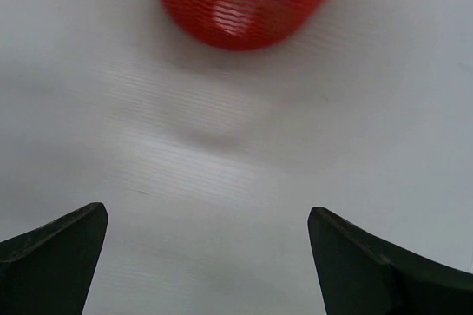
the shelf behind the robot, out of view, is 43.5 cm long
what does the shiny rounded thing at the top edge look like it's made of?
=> shiny plastic, by the look of it
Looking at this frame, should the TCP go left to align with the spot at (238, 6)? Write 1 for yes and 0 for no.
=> 0
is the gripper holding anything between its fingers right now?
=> no, nothing
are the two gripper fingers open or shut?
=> the fingers are open, with a wide gap between them.
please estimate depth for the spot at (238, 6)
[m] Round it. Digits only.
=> 0.29
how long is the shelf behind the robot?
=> the shelf behind the robot is 43.5 cm long.
